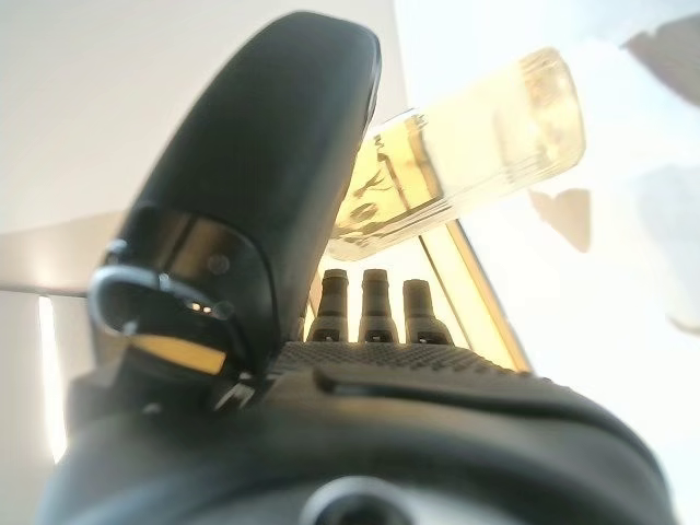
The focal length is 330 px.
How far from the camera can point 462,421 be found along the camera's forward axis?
52 mm

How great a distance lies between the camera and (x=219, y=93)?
0.063m

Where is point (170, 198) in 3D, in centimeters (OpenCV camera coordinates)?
(-2.5, -1.0, 5.4)

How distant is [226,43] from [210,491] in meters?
0.394

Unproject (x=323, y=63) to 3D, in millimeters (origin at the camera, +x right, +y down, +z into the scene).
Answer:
(0, -43, 73)

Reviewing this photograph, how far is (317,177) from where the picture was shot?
0.224 feet

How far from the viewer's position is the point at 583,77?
11.9cm

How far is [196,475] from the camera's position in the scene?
1.81 inches

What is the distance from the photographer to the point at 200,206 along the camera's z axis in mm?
54

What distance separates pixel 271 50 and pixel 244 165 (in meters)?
0.030

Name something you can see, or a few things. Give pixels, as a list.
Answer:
- bottle (481, 153)

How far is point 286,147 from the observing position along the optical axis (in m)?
0.063

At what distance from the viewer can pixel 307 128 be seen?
0.066 metres

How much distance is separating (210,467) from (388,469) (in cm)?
2.5

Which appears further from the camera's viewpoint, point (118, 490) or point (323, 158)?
point (323, 158)

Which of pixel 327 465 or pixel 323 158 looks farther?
pixel 323 158
